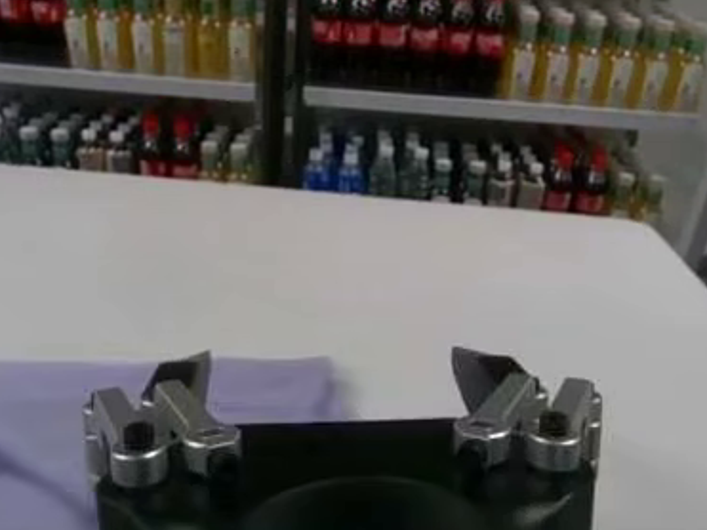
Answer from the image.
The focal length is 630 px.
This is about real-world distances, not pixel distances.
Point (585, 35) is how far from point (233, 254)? 111.7 centimeters
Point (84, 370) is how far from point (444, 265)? 30.6 centimeters
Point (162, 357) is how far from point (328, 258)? 18.5 centimeters
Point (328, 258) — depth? 55.4 centimeters
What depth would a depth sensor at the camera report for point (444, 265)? 56.0 centimeters
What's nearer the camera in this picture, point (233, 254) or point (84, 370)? point (84, 370)
